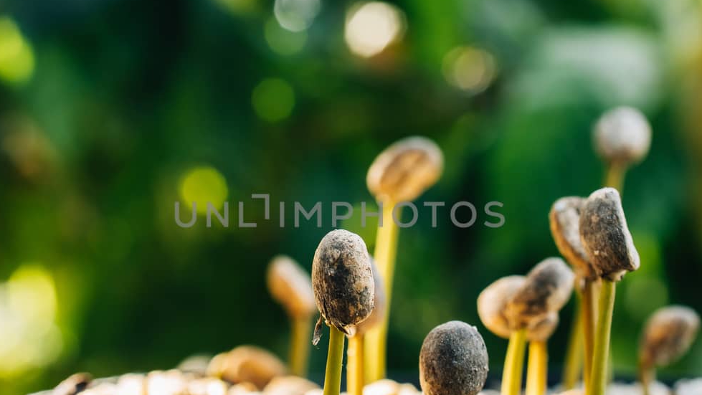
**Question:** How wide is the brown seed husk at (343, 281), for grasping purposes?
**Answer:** Approx. 0.006 meters.

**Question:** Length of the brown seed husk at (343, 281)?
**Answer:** Approx. 0.011 meters.

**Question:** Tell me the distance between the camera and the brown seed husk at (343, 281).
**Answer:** Approx. 0.132 meters.

